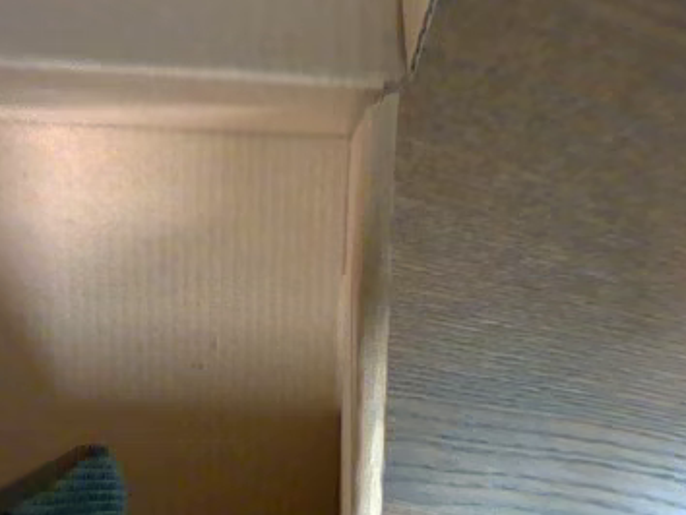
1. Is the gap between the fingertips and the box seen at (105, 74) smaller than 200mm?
yep
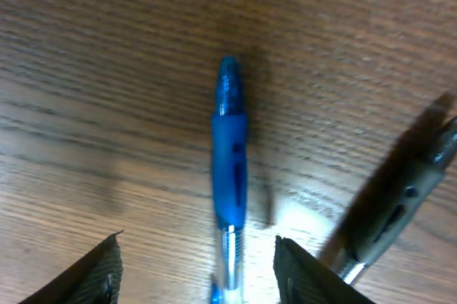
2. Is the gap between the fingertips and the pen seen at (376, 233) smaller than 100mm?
yep
